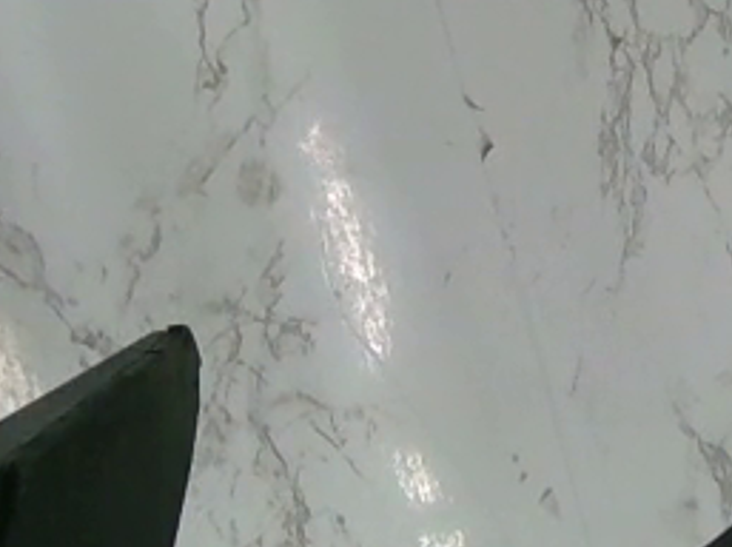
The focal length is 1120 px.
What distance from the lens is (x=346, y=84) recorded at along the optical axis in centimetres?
31.7

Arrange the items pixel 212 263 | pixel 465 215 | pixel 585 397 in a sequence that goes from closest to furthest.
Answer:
pixel 212 263, pixel 465 215, pixel 585 397

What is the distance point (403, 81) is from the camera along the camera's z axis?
1.080 feet

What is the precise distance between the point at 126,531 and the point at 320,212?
190mm

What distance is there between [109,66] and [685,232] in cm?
21.9

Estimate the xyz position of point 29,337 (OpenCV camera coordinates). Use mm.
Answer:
(-75, 14, 263)

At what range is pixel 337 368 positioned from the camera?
12.20 inches

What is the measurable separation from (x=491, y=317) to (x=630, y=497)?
0.280ft

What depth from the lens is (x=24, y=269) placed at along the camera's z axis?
26.3cm

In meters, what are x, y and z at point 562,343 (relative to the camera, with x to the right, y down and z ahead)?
(0.064, 0.022, 0.360)

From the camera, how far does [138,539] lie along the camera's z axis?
5.06 inches

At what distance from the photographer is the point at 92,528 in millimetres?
116

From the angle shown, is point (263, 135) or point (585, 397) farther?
point (585, 397)

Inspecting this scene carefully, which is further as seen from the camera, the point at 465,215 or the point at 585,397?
the point at 585,397

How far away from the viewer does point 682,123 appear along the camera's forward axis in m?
0.402

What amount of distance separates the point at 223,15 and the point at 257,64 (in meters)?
0.015

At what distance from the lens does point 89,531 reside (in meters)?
0.115

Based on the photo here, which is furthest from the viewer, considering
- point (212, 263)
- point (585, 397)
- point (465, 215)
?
point (585, 397)

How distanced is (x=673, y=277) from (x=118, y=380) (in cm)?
30.3

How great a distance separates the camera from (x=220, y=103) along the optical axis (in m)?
0.295

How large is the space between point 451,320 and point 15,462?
0.240 metres

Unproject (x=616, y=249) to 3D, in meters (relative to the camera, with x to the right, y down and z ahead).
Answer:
(0.086, -0.008, 0.378)
